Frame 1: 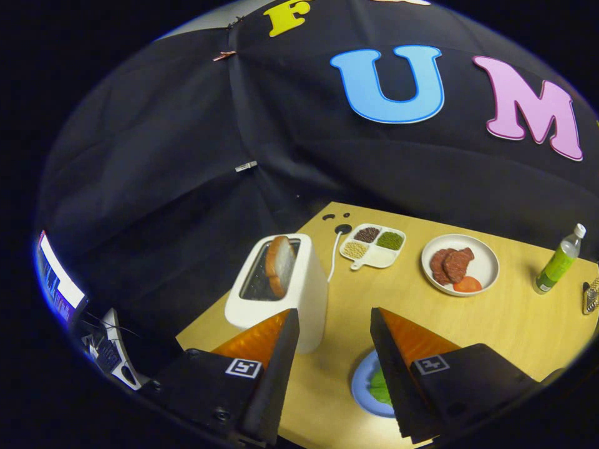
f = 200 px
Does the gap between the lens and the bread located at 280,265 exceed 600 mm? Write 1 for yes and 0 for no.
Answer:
0
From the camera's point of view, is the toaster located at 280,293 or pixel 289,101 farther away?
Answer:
pixel 289,101
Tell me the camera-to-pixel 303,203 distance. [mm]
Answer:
approx. 989 mm
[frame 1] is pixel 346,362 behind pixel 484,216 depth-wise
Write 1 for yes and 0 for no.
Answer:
0
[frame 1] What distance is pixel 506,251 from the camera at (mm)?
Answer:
approx. 327 mm
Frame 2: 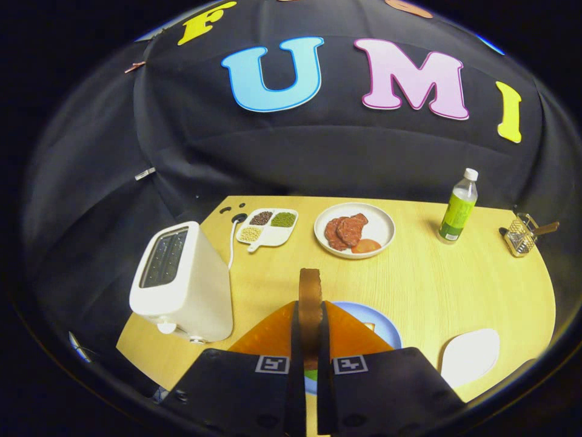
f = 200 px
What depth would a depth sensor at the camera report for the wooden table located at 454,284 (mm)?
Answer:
approx. 286 mm
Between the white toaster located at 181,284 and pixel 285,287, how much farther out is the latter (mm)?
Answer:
approx. 160 mm
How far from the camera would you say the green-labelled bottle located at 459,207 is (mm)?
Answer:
approx. 312 mm
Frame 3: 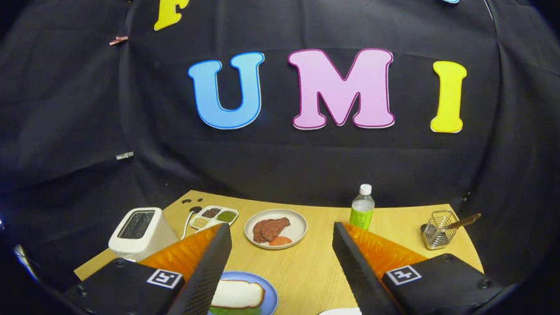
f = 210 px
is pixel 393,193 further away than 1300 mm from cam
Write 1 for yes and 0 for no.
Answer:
0
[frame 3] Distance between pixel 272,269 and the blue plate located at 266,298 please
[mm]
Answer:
approx. 110 mm
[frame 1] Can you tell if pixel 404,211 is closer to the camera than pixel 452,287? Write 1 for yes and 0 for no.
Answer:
0
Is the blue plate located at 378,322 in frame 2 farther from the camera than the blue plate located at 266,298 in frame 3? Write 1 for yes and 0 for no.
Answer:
0
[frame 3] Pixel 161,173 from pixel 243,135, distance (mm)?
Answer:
approx. 587 mm
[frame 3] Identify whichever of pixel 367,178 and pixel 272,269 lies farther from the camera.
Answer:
pixel 367,178
